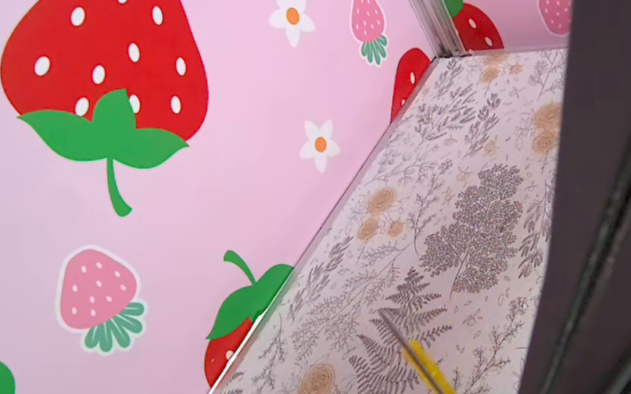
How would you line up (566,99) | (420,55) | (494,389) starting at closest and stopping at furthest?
(566,99), (494,389), (420,55)

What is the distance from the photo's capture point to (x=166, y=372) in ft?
1.954

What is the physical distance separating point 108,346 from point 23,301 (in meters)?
0.082

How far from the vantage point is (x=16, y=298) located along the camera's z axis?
20.34 inches

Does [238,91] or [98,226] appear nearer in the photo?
[98,226]

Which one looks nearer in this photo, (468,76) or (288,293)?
(288,293)

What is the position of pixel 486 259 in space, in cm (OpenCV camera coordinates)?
(16.5, 5.7, 48.1)

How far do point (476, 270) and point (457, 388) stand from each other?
0.110m

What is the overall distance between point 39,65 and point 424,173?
377 millimetres

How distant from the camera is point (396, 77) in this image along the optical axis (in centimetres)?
77.1

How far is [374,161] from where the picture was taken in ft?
2.298

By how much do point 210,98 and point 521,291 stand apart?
1.229ft

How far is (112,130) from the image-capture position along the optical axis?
55.0 cm

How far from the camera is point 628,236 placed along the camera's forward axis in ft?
0.200

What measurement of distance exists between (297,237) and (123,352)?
21.5 centimetres

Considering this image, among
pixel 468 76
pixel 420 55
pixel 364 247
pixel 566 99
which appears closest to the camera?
pixel 566 99

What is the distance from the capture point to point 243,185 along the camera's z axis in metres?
0.635

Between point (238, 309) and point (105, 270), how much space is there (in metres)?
0.148

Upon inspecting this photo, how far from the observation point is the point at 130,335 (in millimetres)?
574

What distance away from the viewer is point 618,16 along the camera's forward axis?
2.32 inches

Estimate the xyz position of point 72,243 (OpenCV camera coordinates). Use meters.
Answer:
(-0.205, 0.038, 0.538)

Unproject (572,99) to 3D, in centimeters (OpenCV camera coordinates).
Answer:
(3.6, -1.3, 6.8)

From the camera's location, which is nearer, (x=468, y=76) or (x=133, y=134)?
(x=133, y=134)
